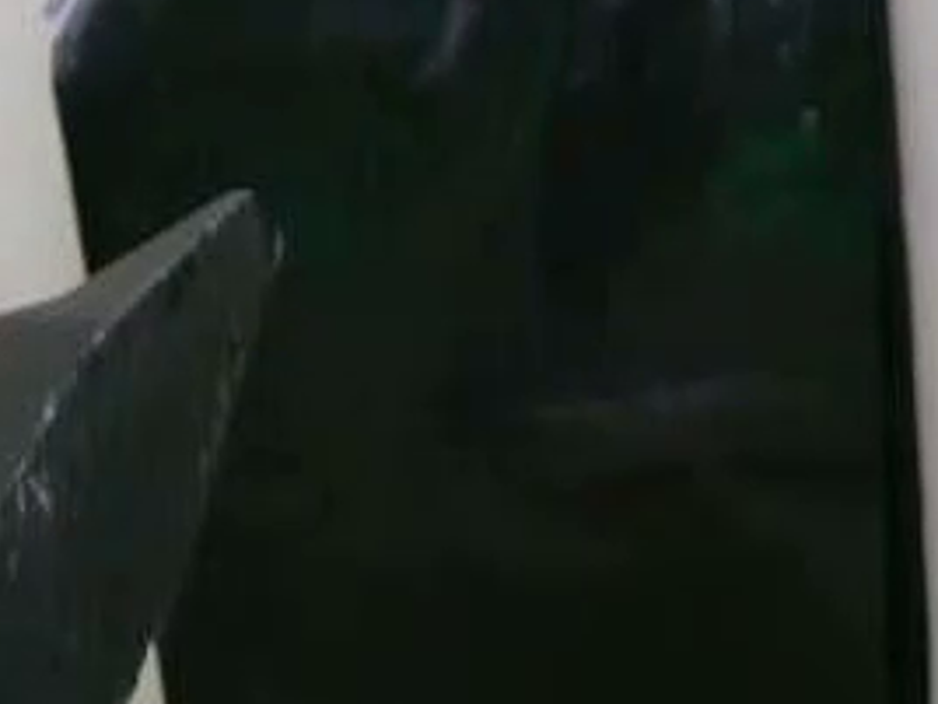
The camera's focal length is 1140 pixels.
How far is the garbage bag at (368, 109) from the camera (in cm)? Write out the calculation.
Actual size ≈ 30.6 cm
Edge pixels: (63, 128), (891, 78)
Size in pixels = √((891 - 63)² + (128 - 78)²) = 830 px
Depth = focal length · actual size / size in pixels = 1140 · 30.6 / 830 = 42.0 cm
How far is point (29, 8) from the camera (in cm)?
48.0
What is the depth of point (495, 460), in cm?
44.1
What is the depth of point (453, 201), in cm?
42.0
